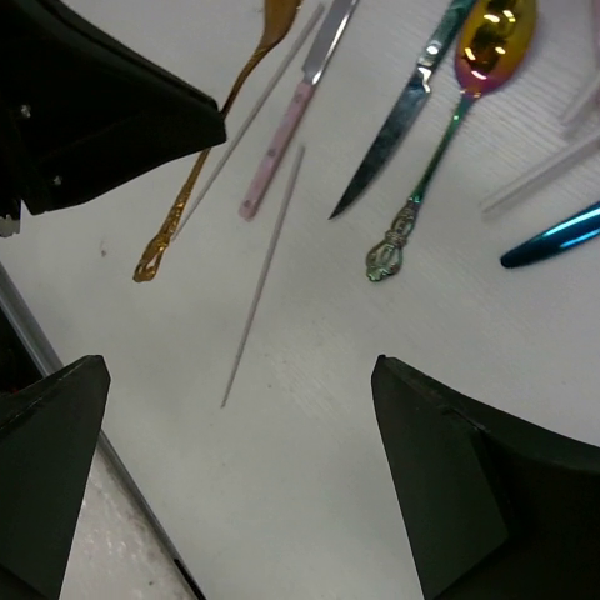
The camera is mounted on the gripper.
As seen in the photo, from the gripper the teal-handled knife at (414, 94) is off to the right.
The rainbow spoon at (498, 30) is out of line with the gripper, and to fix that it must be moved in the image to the left.
